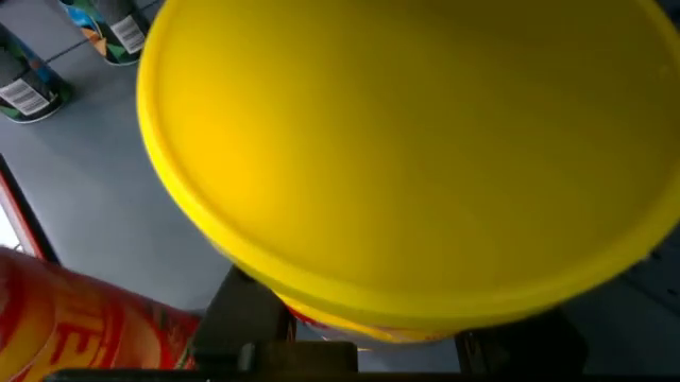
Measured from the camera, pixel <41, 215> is 30 cm away.
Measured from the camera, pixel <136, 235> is 28 cm away.
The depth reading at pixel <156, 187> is 31 cm.
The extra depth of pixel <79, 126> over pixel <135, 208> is 6 cm.
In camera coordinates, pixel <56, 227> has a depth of 29 cm.
